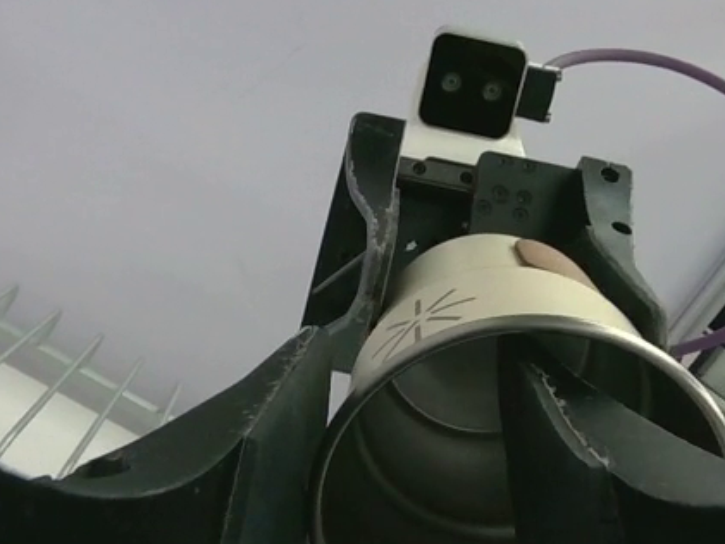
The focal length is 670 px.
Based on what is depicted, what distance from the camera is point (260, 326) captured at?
0.819 m

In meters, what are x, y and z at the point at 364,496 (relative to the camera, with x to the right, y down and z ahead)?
(0.001, 0.051, 0.153)

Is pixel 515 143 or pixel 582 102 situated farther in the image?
pixel 582 102

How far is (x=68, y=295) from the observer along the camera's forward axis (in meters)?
0.799

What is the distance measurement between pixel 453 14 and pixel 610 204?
0.552 meters

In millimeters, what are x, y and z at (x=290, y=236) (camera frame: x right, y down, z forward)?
(-83, -42, 792)

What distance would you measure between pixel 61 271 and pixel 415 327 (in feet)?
2.461

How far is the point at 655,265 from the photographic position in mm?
819

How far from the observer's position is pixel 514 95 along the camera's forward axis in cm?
28.4

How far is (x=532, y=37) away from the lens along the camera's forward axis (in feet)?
2.431

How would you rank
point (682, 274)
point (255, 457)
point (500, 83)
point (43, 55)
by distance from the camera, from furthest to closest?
point (682, 274), point (43, 55), point (500, 83), point (255, 457)

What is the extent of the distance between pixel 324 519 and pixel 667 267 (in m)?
0.790

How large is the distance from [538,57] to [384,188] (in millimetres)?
592

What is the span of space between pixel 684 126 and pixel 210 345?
625mm

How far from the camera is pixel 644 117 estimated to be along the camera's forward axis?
30.28 inches

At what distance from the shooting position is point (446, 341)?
12.2cm

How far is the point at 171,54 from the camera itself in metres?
0.733

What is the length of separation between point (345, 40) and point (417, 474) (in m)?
0.646

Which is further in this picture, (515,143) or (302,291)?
(302,291)

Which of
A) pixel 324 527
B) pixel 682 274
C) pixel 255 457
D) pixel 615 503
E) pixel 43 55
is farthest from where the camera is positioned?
pixel 682 274

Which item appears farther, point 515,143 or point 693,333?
point 693,333

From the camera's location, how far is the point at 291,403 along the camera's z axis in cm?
11.0

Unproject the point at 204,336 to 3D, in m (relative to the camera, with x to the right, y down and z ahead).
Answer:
(-0.188, 0.077, 0.820)
